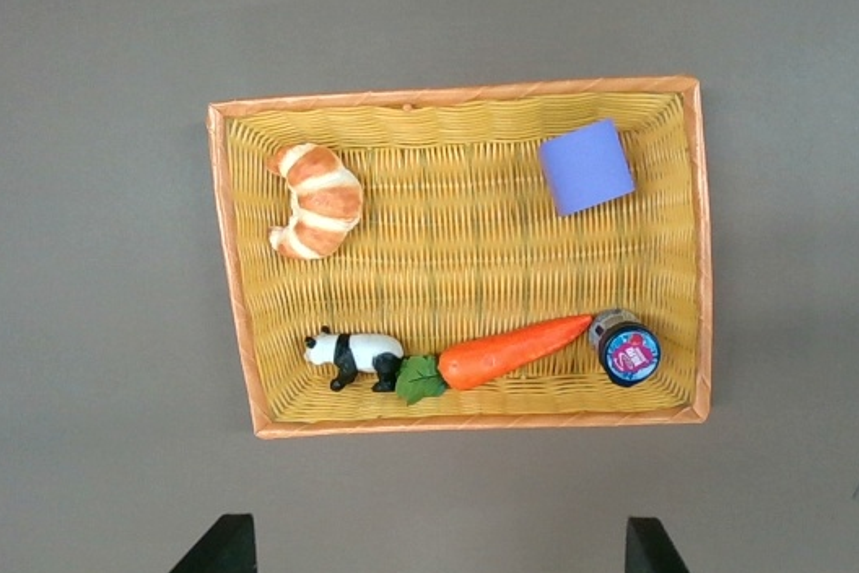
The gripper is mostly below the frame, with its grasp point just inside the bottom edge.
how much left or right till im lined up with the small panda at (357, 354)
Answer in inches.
Left 4.0 inches
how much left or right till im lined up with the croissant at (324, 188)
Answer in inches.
Left 4.7 inches
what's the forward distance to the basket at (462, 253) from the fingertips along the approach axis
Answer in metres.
Around 0.421 metres
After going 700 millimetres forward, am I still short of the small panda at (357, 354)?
No
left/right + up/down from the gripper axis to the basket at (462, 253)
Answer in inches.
Left 0.2 inches / up 3.3 inches
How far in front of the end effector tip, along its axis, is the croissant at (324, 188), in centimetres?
Around 37.2 centimetres
